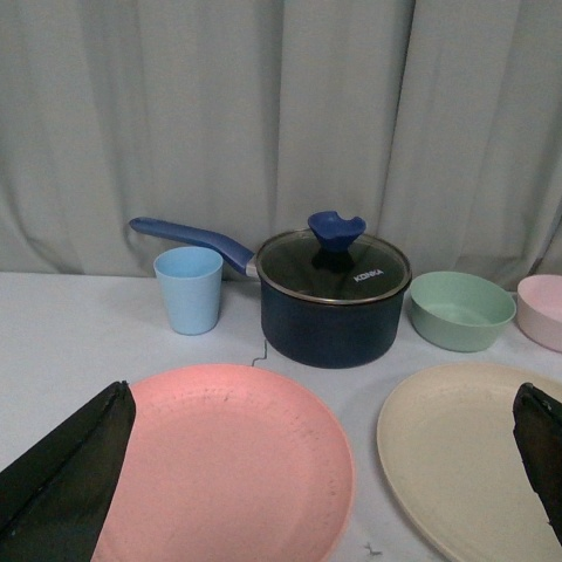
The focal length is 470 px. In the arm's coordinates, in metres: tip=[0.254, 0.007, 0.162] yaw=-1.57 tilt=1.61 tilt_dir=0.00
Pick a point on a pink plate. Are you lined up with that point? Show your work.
Pink plate: at (231, 463)
Where the gripper would land if lowered vertically: below the picture
Gap right in the picture ≈ -0.033 m
Gap up in the picture ≈ 0.198 m
Picture right, in the arm's axes = (cos(yaw), sin(yaw)) = (cos(-1.57), sin(-1.57)) = (0.001, -1.000)
Picture up, in the arm's axes = (-sin(yaw), cos(yaw)) = (1.000, 0.001)
Move = gap right * picture right + gap up * picture up = -0.033 * (0.001, -1.000) + 0.198 * (1.000, 0.001) = (0.198, 0.033) m
Goal = tip + move = (0.254, 0.007) + (0.198, 0.033) = (0.452, 0.040) m
Distance to move = sqrt(0.198^2 + 0.033^2) = 0.201 m
Lined up (within 0.02 m)? 0.201 >= 0.02, so no
